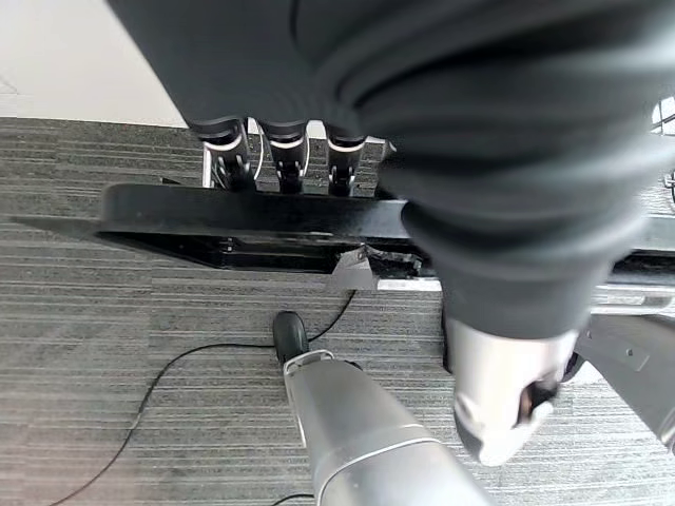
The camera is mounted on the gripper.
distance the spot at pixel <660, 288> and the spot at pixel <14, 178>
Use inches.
38.2 in

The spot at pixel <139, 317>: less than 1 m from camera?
yes

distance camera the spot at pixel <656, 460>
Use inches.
32.2 in

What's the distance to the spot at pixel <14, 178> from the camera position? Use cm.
64.8 cm

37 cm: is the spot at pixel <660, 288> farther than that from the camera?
no

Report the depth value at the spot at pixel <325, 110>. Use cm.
7.0 cm

